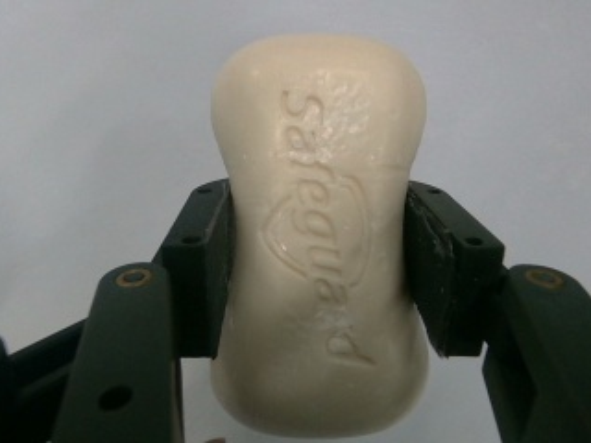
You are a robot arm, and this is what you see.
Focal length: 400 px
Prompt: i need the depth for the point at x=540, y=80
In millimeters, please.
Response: ~175 millimeters

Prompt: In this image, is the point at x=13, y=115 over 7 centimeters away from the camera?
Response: yes

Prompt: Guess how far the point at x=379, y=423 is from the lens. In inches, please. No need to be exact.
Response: ~4 inches

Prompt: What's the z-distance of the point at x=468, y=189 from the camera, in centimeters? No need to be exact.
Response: ~17 centimeters

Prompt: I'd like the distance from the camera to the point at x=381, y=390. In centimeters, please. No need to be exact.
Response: ~9 centimeters

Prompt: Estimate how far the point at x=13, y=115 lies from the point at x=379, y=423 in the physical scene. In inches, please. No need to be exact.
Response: ~7 inches

